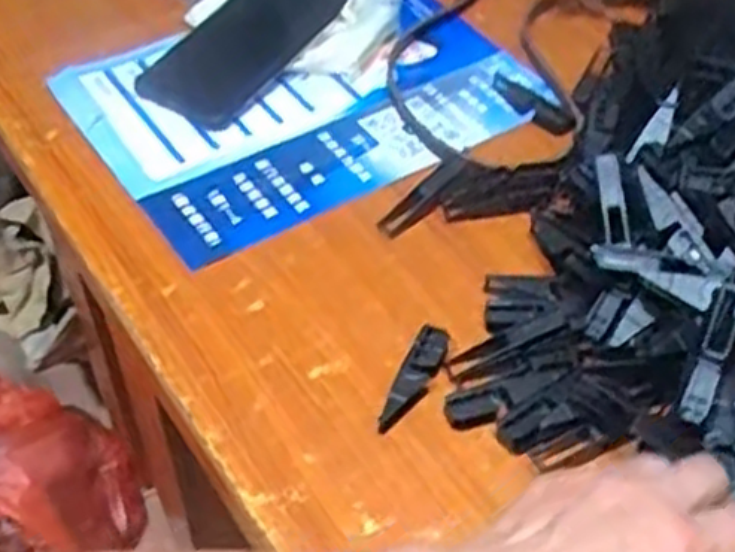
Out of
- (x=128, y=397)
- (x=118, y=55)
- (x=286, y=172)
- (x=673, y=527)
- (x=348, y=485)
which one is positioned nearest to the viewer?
(x=673, y=527)

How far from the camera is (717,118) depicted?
1.753ft

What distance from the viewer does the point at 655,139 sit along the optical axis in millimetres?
553

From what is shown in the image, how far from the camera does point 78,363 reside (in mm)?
1223

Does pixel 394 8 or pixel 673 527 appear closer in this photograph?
pixel 673 527

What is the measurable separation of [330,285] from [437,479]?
133 millimetres

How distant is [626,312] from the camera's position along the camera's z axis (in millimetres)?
489

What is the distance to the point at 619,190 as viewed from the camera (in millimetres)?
532

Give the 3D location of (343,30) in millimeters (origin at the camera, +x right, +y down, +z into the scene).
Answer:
(-17, -172, 690)

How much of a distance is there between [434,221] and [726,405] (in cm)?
20.4

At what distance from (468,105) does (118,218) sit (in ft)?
0.80

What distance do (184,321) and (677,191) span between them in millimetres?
269

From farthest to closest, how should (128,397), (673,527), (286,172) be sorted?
1. (128,397)
2. (286,172)
3. (673,527)

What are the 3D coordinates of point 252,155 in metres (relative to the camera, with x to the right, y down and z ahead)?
(-0.071, -0.075, 0.615)

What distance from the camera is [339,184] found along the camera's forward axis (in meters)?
0.60

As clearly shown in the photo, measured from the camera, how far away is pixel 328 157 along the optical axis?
2.024ft

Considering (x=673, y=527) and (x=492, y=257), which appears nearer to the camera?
(x=673, y=527)

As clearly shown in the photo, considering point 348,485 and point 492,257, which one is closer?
point 348,485

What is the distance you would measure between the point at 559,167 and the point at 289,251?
0.569 ft

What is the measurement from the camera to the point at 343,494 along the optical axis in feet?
1.48

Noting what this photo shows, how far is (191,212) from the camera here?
0.57 m

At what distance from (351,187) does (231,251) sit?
0.289 feet

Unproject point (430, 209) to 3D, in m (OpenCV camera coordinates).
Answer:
(0.037, -0.039, 0.581)
